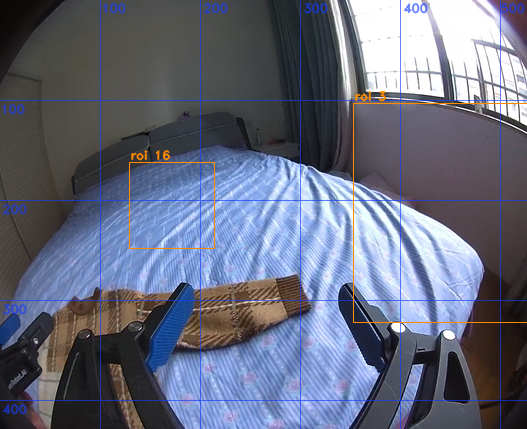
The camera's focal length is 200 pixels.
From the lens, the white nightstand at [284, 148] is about 83 in away.
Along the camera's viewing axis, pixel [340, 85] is 48 in out.
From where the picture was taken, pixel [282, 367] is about 10 in away.
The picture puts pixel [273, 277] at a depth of 15 in.
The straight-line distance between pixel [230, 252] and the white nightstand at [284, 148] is 75 in.
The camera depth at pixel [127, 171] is 56 in.
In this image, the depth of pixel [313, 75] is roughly 57 in.
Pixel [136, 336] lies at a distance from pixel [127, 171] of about 74 in.
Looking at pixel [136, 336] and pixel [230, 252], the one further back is pixel [230, 252].
